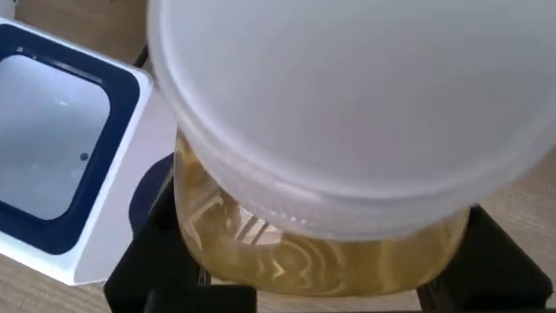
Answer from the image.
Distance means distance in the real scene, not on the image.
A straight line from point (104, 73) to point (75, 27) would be 98 mm long.
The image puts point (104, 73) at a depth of 133 mm.
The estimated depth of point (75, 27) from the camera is 198 mm.
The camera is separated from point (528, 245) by 164 mm.
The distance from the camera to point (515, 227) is 166 mm.
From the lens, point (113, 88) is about 135 mm away.
